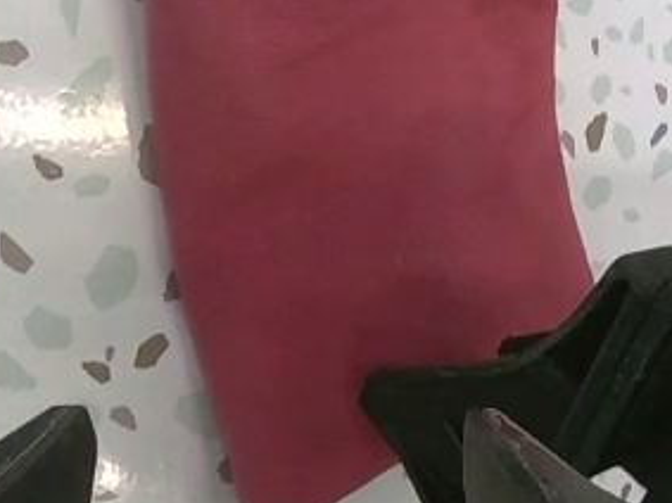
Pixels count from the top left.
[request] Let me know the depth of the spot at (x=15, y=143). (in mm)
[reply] About 276 mm
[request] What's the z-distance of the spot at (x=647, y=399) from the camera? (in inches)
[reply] About 8.0 in
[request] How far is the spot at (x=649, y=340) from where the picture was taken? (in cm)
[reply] About 19.4 cm
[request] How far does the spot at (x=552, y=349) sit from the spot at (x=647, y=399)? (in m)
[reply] About 0.024 m
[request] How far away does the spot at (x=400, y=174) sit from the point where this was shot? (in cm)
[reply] About 33.1 cm
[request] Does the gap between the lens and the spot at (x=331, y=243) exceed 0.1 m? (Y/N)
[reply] Y
